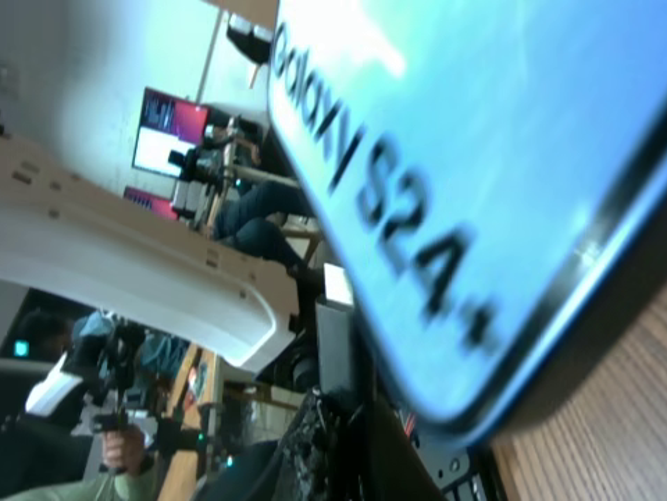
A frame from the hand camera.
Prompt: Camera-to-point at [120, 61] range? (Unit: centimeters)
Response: I'd say 354.3 centimeters.

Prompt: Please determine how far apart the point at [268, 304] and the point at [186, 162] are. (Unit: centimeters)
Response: About 281.3 centimeters apart.

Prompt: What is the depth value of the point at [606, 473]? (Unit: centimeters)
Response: Around 24.6 centimeters.

